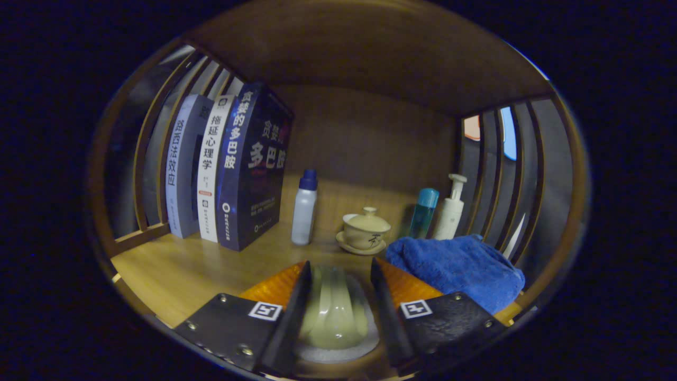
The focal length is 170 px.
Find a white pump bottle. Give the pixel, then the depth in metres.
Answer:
(451, 209), 0.281 metres

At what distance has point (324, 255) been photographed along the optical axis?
250 millimetres

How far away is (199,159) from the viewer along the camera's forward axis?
0.564 feet

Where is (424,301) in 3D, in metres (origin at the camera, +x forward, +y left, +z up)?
(0.064, -0.041, -0.059)

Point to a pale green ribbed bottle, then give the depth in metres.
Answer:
[334, 307], 0.086 metres

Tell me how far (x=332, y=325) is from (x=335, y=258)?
17.4cm

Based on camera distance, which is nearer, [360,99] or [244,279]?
[244,279]

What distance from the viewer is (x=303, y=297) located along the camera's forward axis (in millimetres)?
93

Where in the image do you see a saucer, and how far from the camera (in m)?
[350,248], 0.260 m

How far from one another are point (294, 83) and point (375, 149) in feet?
0.855

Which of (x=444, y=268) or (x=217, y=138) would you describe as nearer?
(x=444, y=268)

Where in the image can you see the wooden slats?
(497,174)

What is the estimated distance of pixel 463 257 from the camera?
17.6 cm

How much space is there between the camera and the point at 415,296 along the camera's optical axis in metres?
0.077

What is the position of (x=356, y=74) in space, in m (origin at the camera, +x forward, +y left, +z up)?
(0.252, -0.026, 0.272)

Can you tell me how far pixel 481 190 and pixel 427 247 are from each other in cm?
19.2

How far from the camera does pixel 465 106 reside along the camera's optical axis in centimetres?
25.4

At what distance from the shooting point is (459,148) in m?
0.327

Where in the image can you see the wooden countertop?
(180, 270)

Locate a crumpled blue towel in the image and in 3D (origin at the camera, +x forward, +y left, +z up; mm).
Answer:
[458, 267], at (149, -132, -91)

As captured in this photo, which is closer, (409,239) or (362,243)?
(409,239)

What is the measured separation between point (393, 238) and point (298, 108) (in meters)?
0.389

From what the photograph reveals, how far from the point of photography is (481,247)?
7.69 inches
